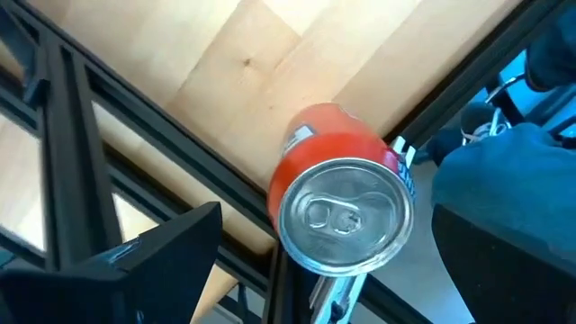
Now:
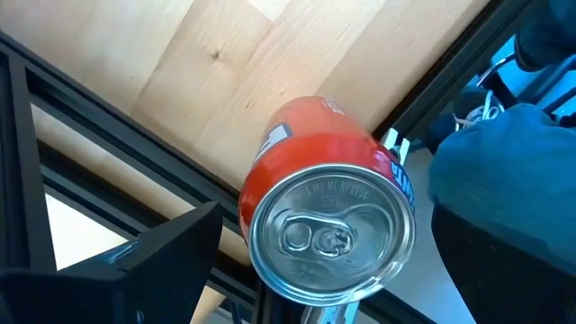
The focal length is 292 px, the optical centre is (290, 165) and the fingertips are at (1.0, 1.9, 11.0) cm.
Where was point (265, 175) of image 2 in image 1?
[293, 165]
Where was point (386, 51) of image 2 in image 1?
[398, 67]
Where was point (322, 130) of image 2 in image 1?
[340, 131]
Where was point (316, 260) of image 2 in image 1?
[331, 236]
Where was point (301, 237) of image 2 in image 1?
[321, 216]
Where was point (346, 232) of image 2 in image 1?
[358, 214]
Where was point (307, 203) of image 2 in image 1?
[327, 189]
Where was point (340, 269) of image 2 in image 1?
[351, 246]
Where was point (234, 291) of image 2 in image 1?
[246, 275]
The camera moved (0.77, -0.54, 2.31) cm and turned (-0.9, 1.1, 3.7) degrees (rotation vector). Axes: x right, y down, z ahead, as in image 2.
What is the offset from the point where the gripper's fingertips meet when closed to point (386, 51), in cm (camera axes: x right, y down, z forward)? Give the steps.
Match in image 1: (398, 67)
Lens distortion: small
Corrected for the turn = (398, 67) rotated by (0.9, -1.1, -3.7) degrees = (386, 56)
Shift in y = 56 − 51 = 5 px, too small to triangulate
Depth by eye ≈ 18.8 cm
Right of the camera = (x − centre x) × depth / focal length = (386 − 290) × 18.8 / 292 = 6.2 cm
Down from the camera = (y − centre y) × depth / focal length = (51 − 165) × 18.8 / 292 = -7.3 cm
Offset = (right, down, depth) − fingertips = (6.2, -7.3, 18.8) − (1.0, 1.9, 11.0) = (5.2, -9.2, 7.8) cm
If I closed now, would that point be between the fingertips? no
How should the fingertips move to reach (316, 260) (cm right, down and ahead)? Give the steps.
Match in image 1: (331, 236)
Lens distortion: small
Corrected for the turn = (331, 236) rotated by (0.9, -1.1, -3.7) degrees = (329, 228)
Shift in y = 228 − 260 = -32 px
Pixels from centre = 228 − 165 = 63 px
Depth = (focal length × move down − pixels from centre × move ahead) / shift = (292 × (-0.54) − 63 × 2.31) / (-32) = (-157.68 − 145.53) / (-32) = -303.21 / (-32) = 9.5 cm
Right of the camera = (x − centre x) × depth / focal length = (316 − 290) × 9.5 / 292 = 0.8 cm
Down from the camera = (y − centre y) × depth / focal length = (260 − 165) × 9.5 / 292 = 3.1 cm
Offset = (right, down, depth) − fingertips = (0.8, 3.1, 9.5) − (1.0, 1.9, 11.0) = (-0.2, 1.2, -1.5) cm
If I closed now, would that point be between the fingertips? yes
